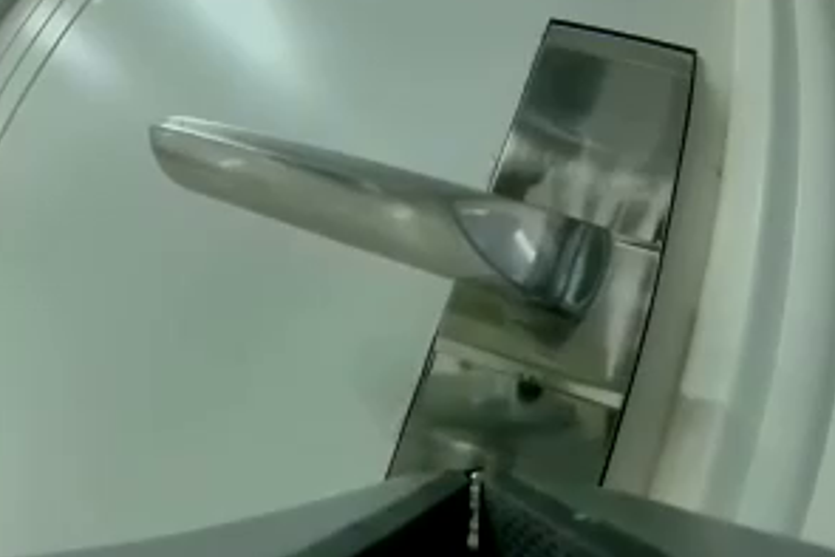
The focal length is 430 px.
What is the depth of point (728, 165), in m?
0.148
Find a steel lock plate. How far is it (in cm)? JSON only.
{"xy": [578, 202], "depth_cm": 15.0}
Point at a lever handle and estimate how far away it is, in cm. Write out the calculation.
Pixel: (352, 196)
Opposite edges: (364, 249), (390, 168)
Size in pixels = √((390 − 364)² + (249 − 168)²) = 85 px
Actual size ≈ 2.0 cm
Distance = focal length × actual size / size in pixels = 430 × 2.0 / 85 = 10.1 cm
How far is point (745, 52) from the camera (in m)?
0.155
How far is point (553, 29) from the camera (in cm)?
18.0
